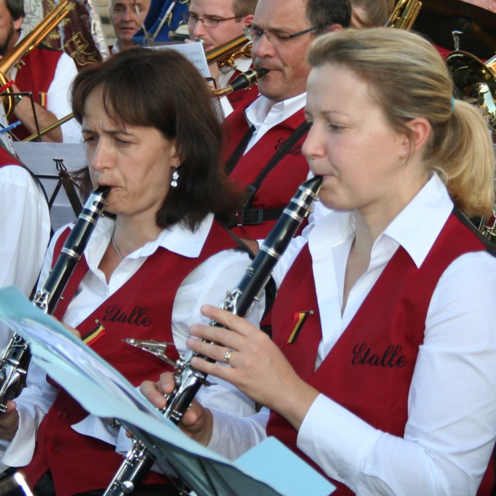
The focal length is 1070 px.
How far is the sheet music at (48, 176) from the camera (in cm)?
391.4
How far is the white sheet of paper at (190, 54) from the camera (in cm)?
399.0
